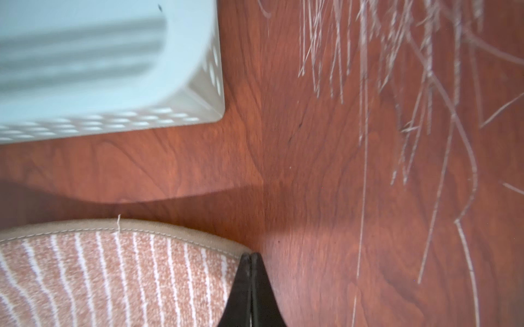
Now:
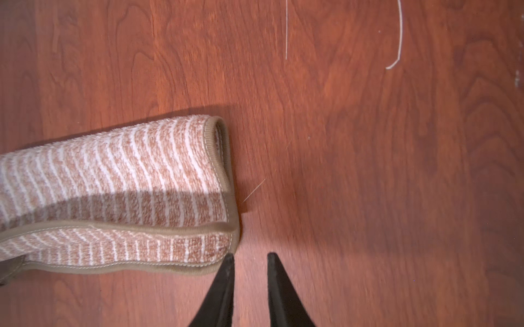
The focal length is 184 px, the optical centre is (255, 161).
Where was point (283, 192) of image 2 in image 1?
out of view
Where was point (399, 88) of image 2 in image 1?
out of view
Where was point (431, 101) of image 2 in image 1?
out of view
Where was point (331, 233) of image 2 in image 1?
out of view
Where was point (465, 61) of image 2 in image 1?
out of view
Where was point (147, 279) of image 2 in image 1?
out of view
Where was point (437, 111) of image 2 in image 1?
out of view
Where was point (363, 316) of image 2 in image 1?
out of view
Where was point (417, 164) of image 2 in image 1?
out of view
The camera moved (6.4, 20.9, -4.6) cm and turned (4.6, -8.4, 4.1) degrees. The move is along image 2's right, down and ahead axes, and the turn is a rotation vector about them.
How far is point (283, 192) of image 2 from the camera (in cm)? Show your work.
Same point in image 1: out of view, so can't triangulate
Depth by eye ≈ 14.4 cm
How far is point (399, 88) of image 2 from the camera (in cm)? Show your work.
Same point in image 1: out of view, so can't triangulate
Depth by eye ≈ 12.9 cm
